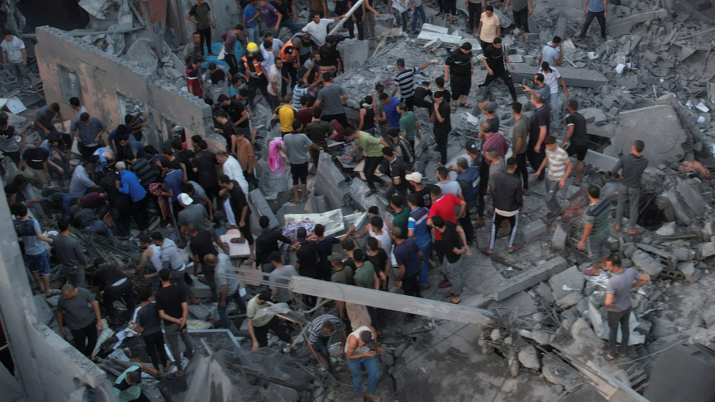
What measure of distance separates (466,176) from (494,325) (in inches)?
81.4

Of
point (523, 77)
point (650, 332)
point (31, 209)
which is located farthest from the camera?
point (523, 77)

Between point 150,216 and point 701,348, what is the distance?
785 cm

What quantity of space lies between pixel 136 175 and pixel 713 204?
301 inches

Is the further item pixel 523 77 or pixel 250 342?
pixel 523 77

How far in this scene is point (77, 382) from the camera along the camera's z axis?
1078cm

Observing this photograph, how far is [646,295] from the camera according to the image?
444 inches

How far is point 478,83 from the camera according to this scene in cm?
1649

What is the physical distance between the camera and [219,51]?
63.4 feet

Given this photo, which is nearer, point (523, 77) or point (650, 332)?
point (650, 332)

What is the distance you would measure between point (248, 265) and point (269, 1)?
922 centimetres

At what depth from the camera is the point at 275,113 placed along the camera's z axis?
16.1m

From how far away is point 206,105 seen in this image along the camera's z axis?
14474 mm

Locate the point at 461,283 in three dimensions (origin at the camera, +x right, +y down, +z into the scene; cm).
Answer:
(126, 99, 1206)

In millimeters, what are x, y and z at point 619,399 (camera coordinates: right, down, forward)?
(2461, 1859, 9417)

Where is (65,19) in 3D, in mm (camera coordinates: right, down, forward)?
(-6388, -3989, 22182)

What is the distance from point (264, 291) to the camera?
11457 mm

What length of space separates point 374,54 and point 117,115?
4765mm

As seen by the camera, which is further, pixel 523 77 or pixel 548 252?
pixel 523 77

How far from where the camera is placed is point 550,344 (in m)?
10.7

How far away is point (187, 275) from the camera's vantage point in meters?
12.7

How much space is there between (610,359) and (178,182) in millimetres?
6156

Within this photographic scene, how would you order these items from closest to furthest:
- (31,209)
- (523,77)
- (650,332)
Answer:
(650,332) → (31,209) → (523,77)
